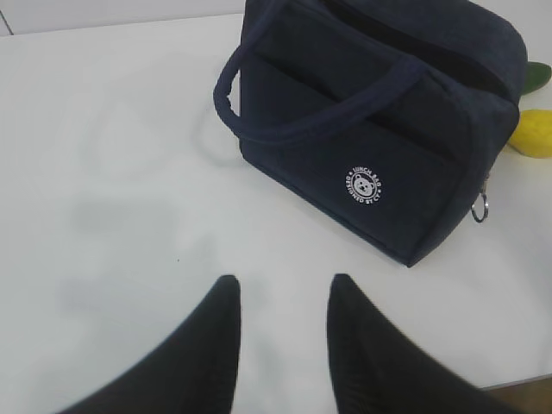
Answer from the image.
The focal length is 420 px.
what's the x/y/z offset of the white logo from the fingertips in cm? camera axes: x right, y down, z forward (7.7, -4.4, 26.5)
